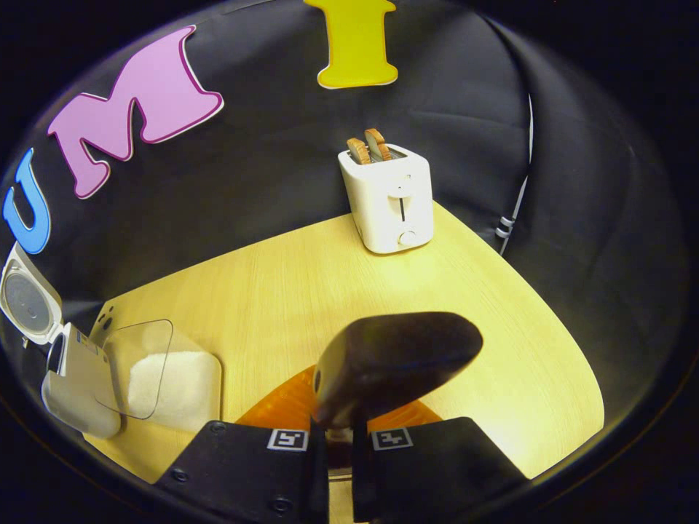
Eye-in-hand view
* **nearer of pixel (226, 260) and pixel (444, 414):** pixel (444, 414)
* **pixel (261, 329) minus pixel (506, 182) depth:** -0.122 m
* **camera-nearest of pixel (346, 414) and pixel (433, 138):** pixel (346, 414)
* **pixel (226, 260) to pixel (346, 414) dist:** 0.527 m
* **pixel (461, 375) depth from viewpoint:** 0.205 m
